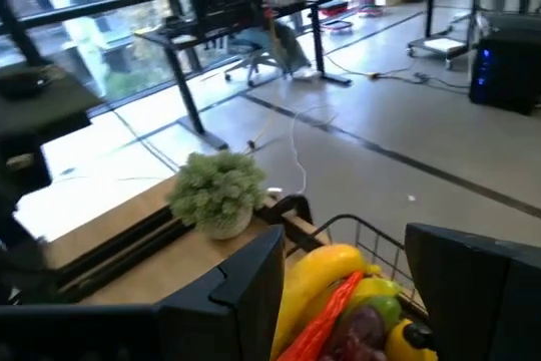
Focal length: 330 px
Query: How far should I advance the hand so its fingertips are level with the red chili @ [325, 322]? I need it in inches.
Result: 5 inches
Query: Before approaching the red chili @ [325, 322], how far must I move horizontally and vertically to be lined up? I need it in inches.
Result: left by 0 inches and down by 7 inches
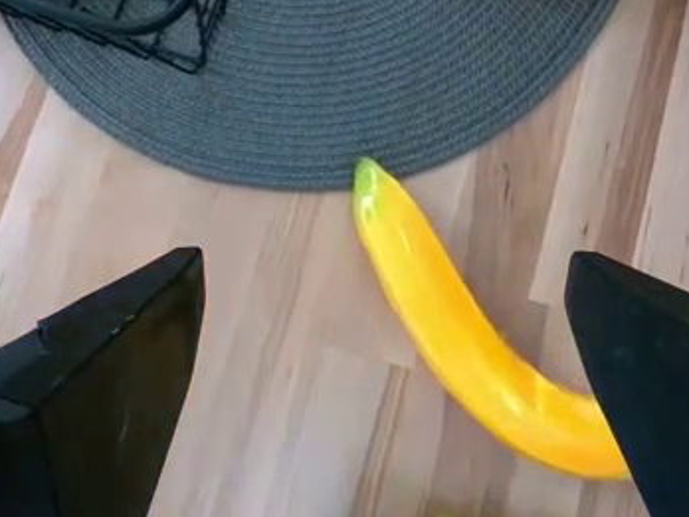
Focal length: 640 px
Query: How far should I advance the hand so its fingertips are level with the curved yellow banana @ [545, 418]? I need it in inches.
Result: 5 inches
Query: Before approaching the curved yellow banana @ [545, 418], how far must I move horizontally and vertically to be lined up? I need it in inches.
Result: right by 3 inches and down by 5 inches
